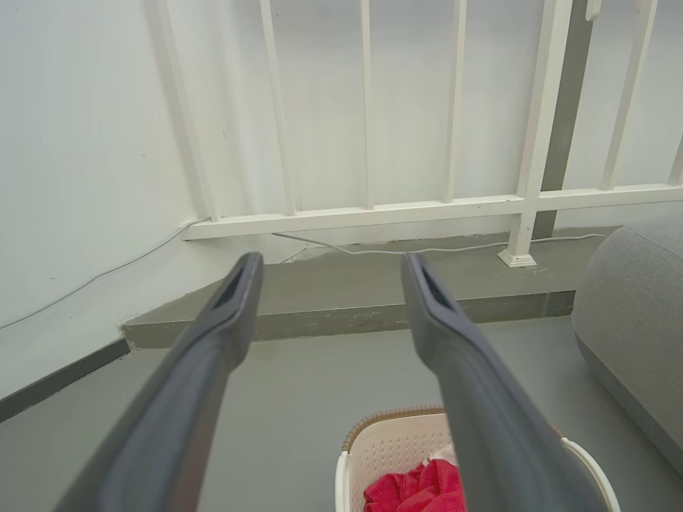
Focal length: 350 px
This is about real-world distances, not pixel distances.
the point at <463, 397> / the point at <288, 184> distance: 27.9 inches
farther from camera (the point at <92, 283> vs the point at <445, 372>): the point at <92, 283>
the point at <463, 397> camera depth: 2.9 inches
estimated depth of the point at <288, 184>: 29.3 inches
